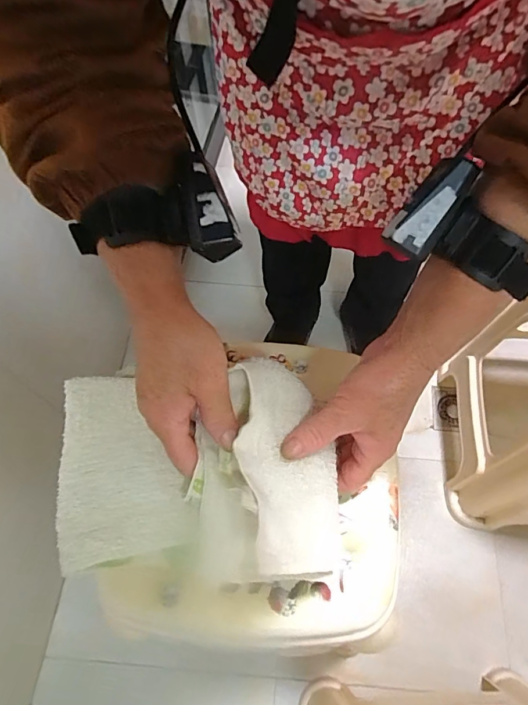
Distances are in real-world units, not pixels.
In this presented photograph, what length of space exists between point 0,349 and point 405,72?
23.63 inches

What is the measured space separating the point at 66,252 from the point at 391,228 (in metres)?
0.553

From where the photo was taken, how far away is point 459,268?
0.965 ft

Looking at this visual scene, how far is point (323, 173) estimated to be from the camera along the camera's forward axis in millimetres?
561

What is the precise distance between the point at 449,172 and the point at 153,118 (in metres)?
0.196

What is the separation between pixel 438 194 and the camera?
291mm

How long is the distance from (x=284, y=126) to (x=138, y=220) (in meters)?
0.319

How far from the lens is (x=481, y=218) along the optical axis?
11.45 inches

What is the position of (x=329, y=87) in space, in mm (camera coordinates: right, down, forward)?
(73, -290, 494)

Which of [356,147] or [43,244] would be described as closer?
[356,147]

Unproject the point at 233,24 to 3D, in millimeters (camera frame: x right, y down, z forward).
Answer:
(-32, -345, 482)

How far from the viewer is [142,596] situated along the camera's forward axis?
1.189 ft

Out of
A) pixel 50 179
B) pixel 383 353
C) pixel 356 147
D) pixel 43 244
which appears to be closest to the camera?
pixel 50 179

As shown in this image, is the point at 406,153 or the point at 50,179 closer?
the point at 50,179

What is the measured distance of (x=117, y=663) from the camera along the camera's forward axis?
27.43 inches

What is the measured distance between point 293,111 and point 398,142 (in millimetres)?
131

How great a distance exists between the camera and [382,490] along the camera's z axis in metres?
0.400

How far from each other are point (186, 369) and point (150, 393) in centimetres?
3.0

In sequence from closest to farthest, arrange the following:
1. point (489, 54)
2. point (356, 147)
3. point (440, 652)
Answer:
point (489, 54)
point (356, 147)
point (440, 652)

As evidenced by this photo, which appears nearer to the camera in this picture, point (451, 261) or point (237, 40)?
point (451, 261)

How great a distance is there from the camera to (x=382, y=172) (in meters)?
0.548

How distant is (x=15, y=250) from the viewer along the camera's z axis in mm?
608

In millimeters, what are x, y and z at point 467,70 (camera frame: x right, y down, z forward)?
(210, -290, 458)
